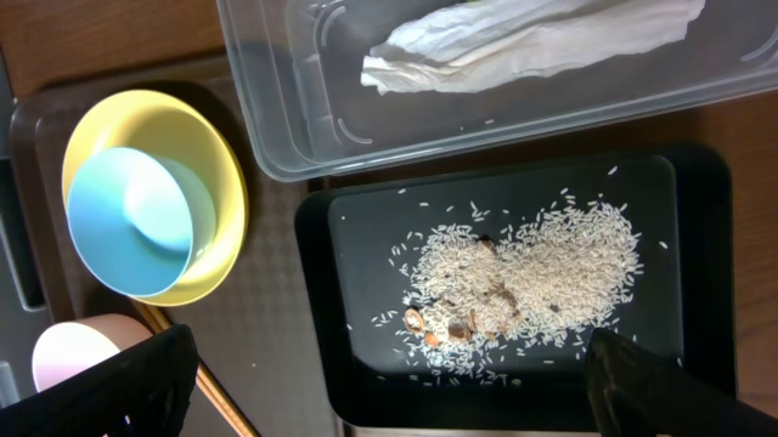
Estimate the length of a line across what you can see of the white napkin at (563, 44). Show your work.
Actual size ≈ 18.1 cm
Edges: (373, 47), (667, 43)
Size in the image = √((667 − 373)² + (47 − 43)²) = 294 px
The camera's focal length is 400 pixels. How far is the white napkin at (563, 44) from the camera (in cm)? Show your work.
Distance = focal length × actual size ÷ size in the image = 400 × 18.1 ÷ 294 = 24.6 cm
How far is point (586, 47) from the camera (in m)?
0.241
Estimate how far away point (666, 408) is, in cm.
6.9
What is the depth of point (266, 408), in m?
0.368
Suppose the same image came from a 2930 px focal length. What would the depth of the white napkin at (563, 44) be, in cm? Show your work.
Distance = focal length × actual size ÷ size in the image = 2930 × 18.1 ÷ 294 = 180.4 cm
